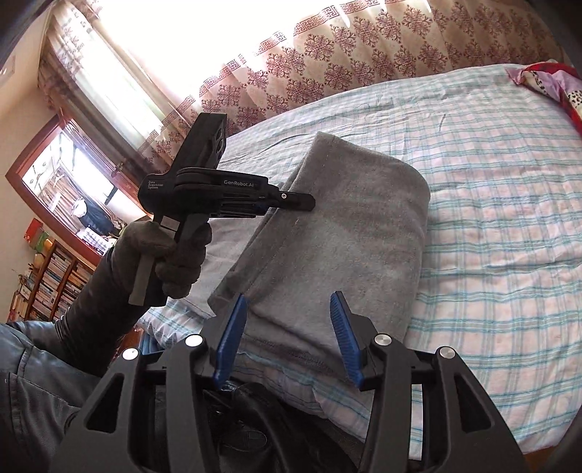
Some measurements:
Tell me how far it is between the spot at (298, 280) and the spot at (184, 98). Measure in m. about 1.235 m
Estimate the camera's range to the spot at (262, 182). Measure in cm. about 19.4 cm
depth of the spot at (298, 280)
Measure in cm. about 20.6 cm
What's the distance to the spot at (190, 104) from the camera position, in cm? about 97.6 cm
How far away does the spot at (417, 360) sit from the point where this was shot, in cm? about 6.6 cm
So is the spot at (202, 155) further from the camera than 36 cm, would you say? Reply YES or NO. NO
